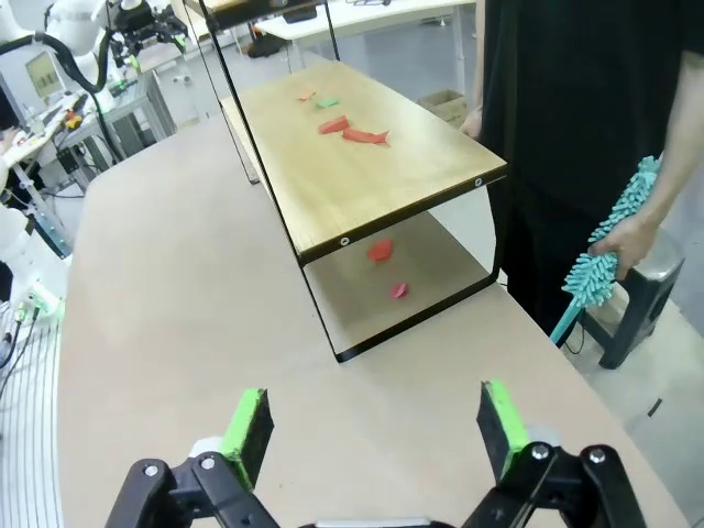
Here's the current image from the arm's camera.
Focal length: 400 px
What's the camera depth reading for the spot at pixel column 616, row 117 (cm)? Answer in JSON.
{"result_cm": 40.6}
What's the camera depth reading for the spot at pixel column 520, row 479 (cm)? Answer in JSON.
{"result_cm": 8.2}
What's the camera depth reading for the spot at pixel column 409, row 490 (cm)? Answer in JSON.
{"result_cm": 31.0}
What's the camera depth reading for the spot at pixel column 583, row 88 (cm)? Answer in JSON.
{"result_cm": 41.4}
